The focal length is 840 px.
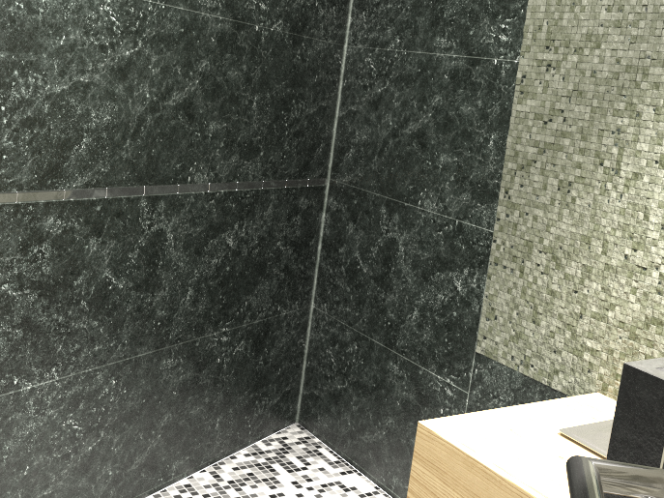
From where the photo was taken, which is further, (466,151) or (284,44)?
(284,44)

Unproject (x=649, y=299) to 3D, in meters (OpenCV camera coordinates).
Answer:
(0.84, 0.14, 2.16)

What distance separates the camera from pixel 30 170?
2319 mm

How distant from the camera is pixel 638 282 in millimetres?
2193

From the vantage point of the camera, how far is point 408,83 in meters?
3.08

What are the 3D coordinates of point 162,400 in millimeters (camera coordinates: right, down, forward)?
(-560, 508, 2971)

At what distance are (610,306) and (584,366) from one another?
200 millimetres

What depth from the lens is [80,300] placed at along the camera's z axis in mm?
2565

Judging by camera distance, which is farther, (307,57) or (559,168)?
(307,57)

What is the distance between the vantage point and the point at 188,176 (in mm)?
2832

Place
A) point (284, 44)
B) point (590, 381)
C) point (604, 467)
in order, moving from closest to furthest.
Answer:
1. point (604, 467)
2. point (590, 381)
3. point (284, 44)

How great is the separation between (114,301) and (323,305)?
1095 millimetres

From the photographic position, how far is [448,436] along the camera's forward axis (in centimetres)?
191

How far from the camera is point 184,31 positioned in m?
2.67

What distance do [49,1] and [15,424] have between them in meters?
1.14

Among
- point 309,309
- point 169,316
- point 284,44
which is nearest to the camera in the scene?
point 169,316

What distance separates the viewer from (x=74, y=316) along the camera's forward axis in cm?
256

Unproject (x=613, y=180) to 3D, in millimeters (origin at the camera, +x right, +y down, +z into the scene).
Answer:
(779, -190, 2262)

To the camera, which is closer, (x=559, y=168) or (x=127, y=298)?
(x=559, y=168)

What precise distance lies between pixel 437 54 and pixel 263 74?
62 centimetres

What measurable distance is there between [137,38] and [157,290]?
803 mm

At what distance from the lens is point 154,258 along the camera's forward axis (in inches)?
109

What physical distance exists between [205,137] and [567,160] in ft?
3.92
